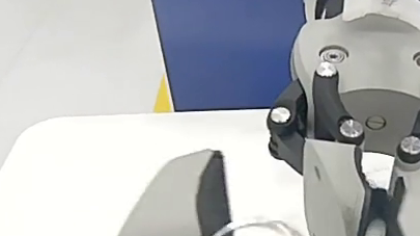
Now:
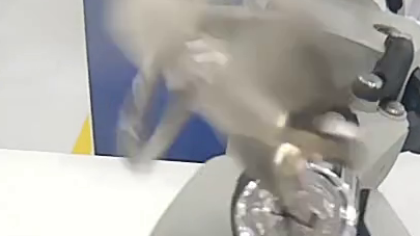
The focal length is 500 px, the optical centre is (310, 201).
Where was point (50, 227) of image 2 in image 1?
[143, 184]
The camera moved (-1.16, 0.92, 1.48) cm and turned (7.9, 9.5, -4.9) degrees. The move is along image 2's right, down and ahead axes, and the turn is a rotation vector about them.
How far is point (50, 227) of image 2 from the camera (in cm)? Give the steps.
Match in image 1: (143, 184)
Lens distortion: too large to triangulate
Depth by eye ≈ 53.7 cm
